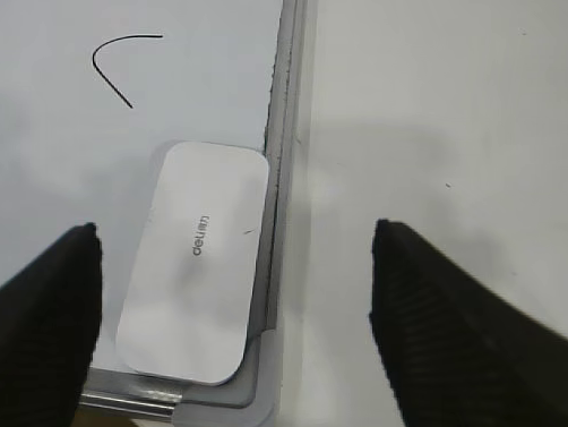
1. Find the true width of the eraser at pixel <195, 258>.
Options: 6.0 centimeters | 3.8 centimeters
6.0 centimeters
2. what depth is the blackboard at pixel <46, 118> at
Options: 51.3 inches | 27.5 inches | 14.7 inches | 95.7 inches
14.7 inches
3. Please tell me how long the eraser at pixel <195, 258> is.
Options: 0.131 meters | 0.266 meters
0.131 meters
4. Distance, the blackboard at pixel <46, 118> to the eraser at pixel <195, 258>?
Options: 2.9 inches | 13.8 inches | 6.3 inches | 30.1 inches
6.3 inches
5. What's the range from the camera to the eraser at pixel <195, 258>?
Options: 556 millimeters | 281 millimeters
281 millimeters
